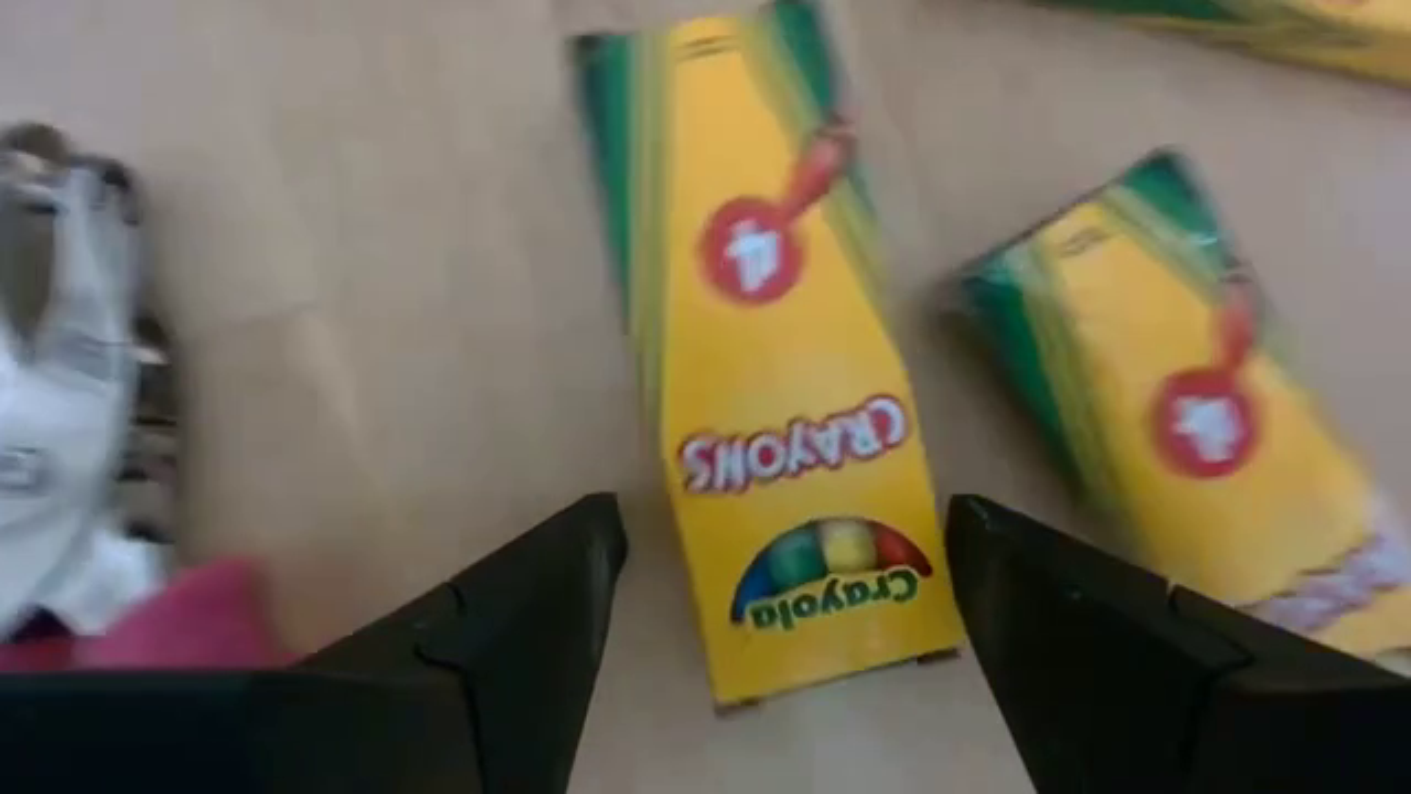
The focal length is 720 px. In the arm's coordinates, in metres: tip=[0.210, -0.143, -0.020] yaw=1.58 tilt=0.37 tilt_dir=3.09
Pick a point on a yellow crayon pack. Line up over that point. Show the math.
Yellow crayon pack: at (722, 307)
Going straight down, the gripper lands at: (779, 521)
Error right in the picture: about -0.010 m
Error up in the picture: about 0.031 m
Picture right, in the arm's axes = (cos(yaw), sin(yaw)) = (cos(1.58), sin(1.58)) = (-0.009, 1.000)
Picture up, in the arm's axes = (-sin(yaw), cos(yaw)) = (-1.000, -0.009)
Move = error right * picture right + error up * picture up = -0.010 * (-0.009, 1.000) + 0.031 * (-1.000, -0.009) = (-0.031, -0.010) m
Target = tip + move = (0.210, -0.143) + (-0.031, -0.010) = (0.179, -0.153) m
Length of the move = sqrt((-0.031)^2 + (-0.010)^2) = 0.033 m
Lined up to begin with (within 0.02 m)? 0.033 >= 0.02, so no
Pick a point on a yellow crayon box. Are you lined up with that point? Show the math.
Yellow crayon box: at (1286, 36)
Going straight down, the gripper lands at: (779, 521)
Error right in the picture: about 0.067 m
Error up in the picture: about 0.068 m
Picture right, in the arm's axes = (cos(yaw), sin(yaw)) = (cos(1.58), sin(1.58)) = (-0.009, 1.000)
Picture up, in the arm's axes = (-sin(yaw), cos(yaw)) = (-1.000, -0.009)
Move = error right * picture right + error up * picture up = 0.067 * (-0.009, 1.000) + 0.068 * (-1.000, -0.009) = (-0.069, 0.066) m
Target = tip + move = (0.210, -0.143) + (-0.069, 0.066) = (0.141, -0.077) m
Length of the move = sqrt((-0.069)^2 + 0.066^2) = 0.095 m
Lined up (within 0.02 m)? 0.095 >= 0.02, so no
